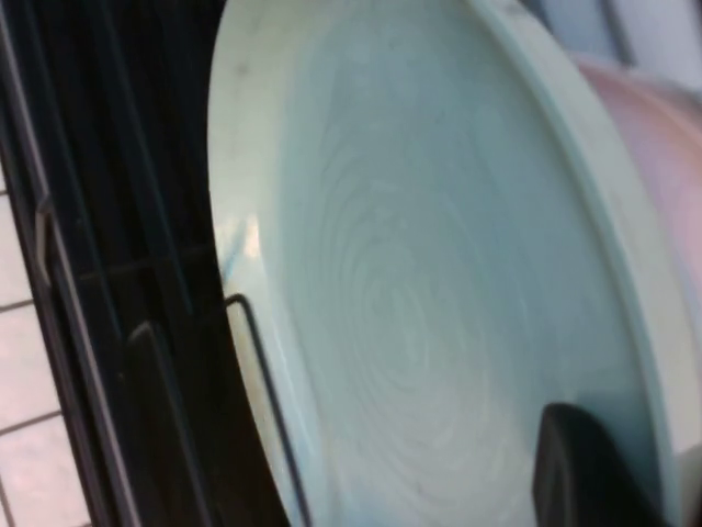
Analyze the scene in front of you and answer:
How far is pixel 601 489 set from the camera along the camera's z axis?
0.086 metres

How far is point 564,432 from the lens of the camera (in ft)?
0.334

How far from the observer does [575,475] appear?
0.089 meters
